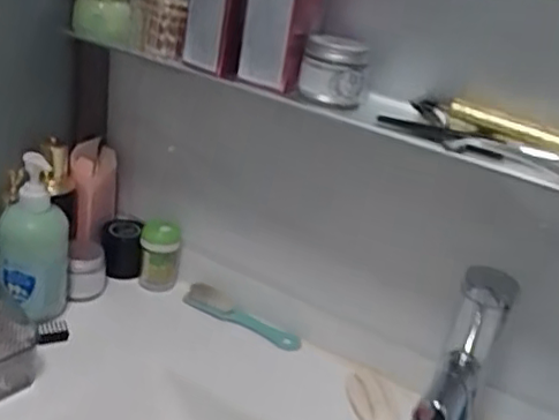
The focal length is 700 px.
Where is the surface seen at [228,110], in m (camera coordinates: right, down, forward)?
(-0.050, -0.099, 0.697)

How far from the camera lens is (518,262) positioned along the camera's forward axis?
61.0 centimetres

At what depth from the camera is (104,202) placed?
88.0 centimetres

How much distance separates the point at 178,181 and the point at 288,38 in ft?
0.870

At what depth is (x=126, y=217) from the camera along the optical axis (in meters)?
0.911

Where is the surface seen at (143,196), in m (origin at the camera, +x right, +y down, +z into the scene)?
(-0.169, -0.017, 0.880)

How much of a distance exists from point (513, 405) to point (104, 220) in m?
0.526

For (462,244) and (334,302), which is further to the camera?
(334,302)

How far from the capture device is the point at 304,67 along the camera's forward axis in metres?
0.629

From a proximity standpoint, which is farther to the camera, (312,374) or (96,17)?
(312,374)

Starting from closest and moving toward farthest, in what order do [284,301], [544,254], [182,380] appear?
[544,254] < [182,380] < [284,301]

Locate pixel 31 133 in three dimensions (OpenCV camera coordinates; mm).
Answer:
(-285, -88, 813)

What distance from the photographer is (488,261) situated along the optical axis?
632mm

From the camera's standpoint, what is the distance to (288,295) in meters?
0.835

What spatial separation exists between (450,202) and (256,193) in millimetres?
234

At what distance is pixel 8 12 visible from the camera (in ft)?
2.580

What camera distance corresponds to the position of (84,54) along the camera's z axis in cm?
80.5

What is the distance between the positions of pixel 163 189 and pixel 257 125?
0.741ft

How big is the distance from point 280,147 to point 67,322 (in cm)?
33.1

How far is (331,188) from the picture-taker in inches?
26.30

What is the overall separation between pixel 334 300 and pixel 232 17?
0.336 metres

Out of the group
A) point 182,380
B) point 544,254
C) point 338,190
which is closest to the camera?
point 544,254

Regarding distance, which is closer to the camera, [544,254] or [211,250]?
[544,254]
